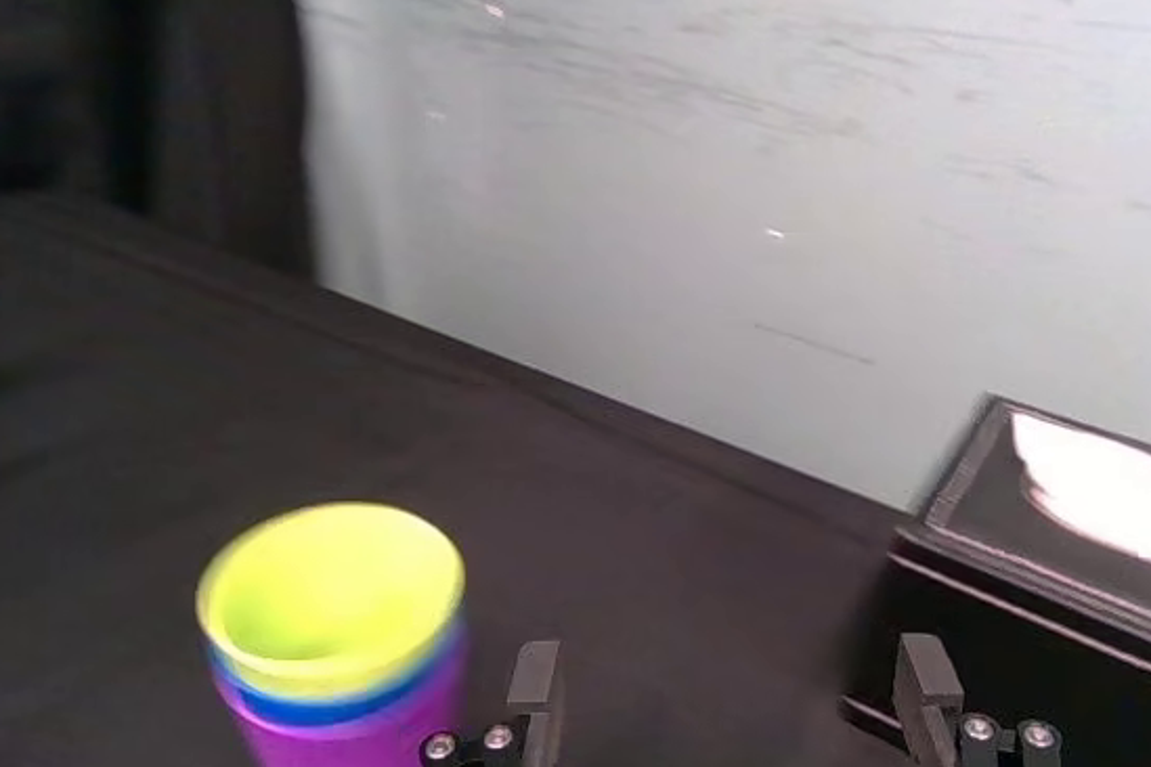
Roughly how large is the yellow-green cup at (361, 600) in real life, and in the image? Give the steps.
Real span: about 6.5 cm
Endpoints: (198, 600), (460, 600)
Span in the image = 460 - 198 = 262 px
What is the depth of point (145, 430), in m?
0.447
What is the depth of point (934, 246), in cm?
63.2
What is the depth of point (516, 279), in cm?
88.1
